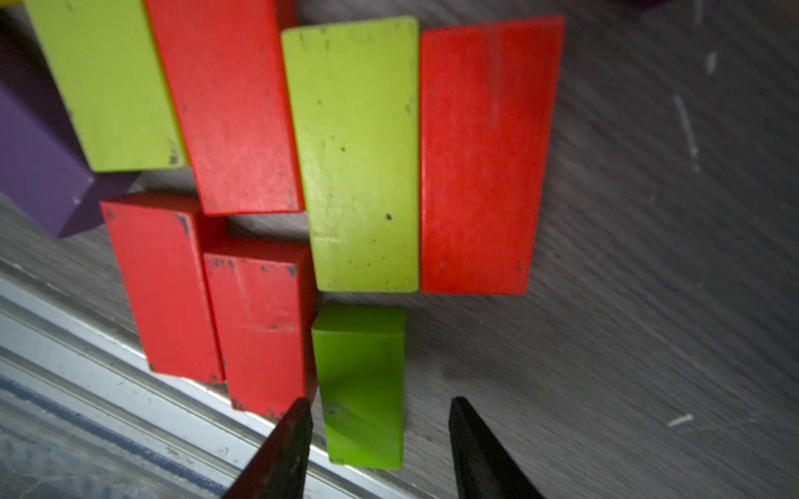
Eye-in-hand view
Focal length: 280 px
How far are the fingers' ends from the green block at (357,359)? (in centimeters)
2.2 cm
